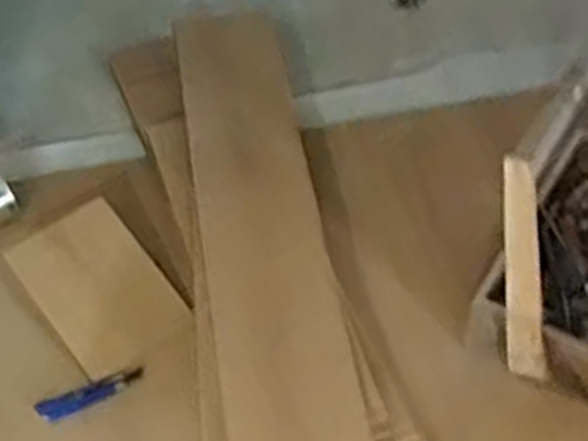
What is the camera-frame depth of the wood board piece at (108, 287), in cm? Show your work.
Opposite edges: (42, 228), (142, 363)
Real size across the view ≈ 28.0 cm
Size in the image = √((142 − 42)² + (363 − 228)²) = 168 px
Focal length ≈ 970 px
Depth = focal length × real size / size in the image = 970 × 28.0 / 168 = 161.7 cm
